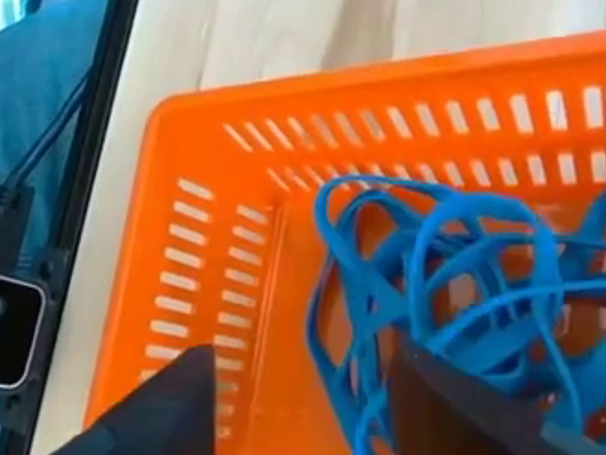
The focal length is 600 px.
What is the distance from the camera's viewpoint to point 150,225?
0.165 m

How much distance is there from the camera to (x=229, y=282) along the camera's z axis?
18.7 cm

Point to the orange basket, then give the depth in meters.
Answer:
[207,247], 0.180 meters

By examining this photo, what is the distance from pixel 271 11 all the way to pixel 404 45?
0.062 m

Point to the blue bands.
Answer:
(518,328)

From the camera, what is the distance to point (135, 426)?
0.067 m

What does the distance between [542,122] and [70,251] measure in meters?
0.196

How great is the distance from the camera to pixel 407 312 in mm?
151

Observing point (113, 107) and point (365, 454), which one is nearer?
point (365, 454)

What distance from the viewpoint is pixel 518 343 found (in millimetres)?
133

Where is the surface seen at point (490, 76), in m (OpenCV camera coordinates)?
(0.038, -0.031, 0.129)

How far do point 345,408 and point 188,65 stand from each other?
161 mm

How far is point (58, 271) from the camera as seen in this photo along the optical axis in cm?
25.0

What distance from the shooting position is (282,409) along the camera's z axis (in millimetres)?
183

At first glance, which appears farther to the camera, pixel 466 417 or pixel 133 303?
pixel 133 303

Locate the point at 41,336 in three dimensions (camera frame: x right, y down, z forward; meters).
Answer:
(-0.108, 0.045, 0.237)

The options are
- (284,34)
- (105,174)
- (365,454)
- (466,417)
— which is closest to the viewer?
(466,417)

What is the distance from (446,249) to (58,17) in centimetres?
42.9

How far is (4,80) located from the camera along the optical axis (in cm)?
46.1
